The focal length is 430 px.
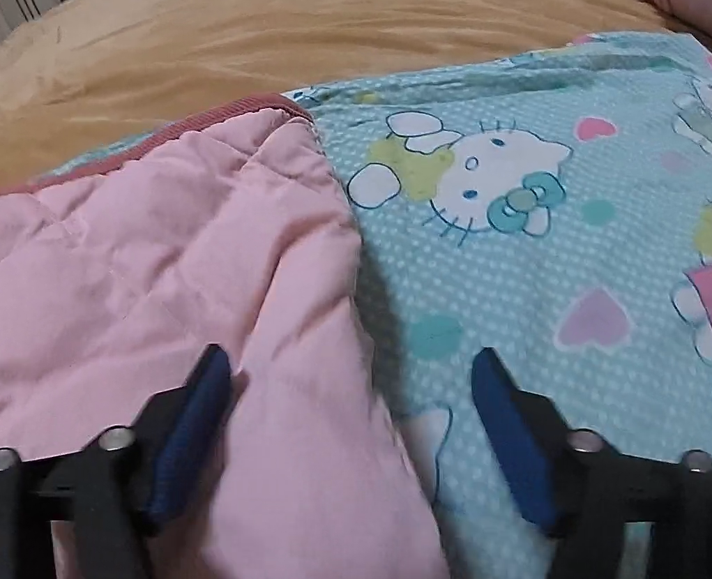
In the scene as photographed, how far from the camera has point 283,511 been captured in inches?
3.50

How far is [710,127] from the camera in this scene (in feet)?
0.688

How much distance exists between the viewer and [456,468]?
0.480 feet

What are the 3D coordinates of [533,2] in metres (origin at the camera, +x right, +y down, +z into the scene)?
(0.186, -0.291, 0.341)

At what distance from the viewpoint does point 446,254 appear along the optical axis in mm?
196

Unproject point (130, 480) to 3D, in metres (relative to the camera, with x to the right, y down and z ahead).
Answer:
(-0.044, 0.039, 0.070)

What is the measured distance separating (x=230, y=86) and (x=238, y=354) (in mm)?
268

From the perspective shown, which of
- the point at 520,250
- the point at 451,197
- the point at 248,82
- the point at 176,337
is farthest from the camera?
the point at 248,82

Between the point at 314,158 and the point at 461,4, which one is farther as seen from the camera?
the point at 461,4

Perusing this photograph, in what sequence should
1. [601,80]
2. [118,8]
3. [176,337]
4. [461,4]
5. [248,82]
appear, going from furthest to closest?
[118,8] → [461,4] → [248,82] → [601,80] → [176,337]

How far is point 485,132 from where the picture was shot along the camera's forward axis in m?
0.236

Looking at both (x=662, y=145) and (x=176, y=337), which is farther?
(x=662, y=145)

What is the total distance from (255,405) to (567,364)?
12.3 cm

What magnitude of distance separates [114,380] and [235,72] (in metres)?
0.301

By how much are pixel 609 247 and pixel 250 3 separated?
0.502m

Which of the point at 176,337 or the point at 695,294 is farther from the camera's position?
the point at 695,294

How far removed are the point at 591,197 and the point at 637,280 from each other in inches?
2.15

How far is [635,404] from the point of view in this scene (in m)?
0.143

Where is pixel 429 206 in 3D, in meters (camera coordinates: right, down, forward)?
(0.038, -0.042, 0.213)

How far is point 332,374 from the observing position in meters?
0.115

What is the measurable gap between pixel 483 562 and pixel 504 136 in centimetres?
22.1

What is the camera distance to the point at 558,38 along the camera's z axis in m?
0.292

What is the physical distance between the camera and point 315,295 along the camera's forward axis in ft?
0.422
